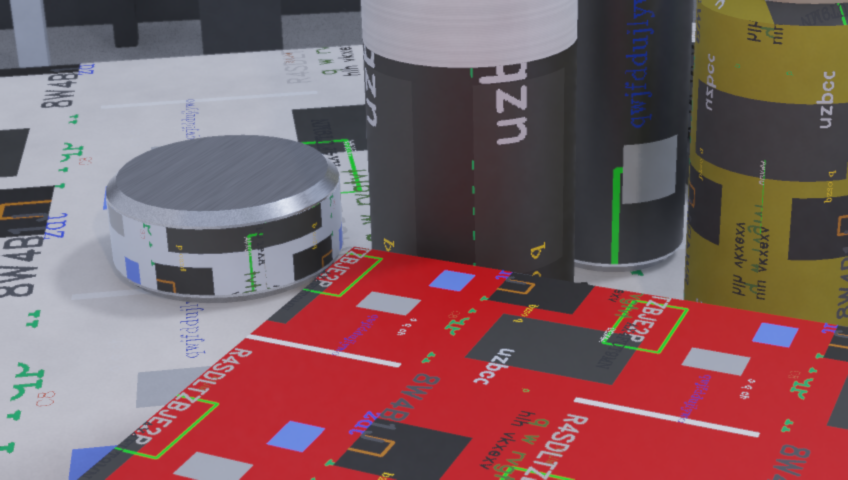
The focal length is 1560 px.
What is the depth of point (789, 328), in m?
0.379
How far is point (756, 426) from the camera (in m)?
0.337
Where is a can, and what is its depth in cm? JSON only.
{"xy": [225, 218], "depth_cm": 53.2}
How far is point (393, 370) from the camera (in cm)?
36.5
